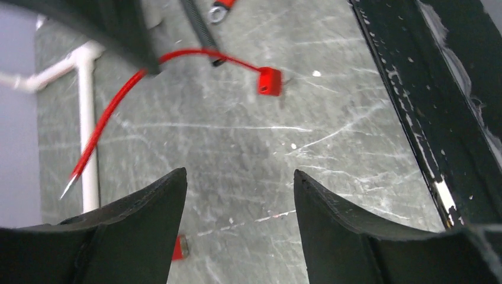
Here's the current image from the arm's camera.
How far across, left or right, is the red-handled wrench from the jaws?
The left-right offset of the red-handled wrench with respect to the end effector is 5.4 centimetres to the left.
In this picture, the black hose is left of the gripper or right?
Aligning the TCP with the black hose requires a shift to the left.
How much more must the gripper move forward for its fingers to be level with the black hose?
Moving straight along its axis, the tool tip reaches the level of the black hose after 30.9 centimetres.
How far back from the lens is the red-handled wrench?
Looking through the camera, the red-handled wrench is about 43.3 centimetres away.
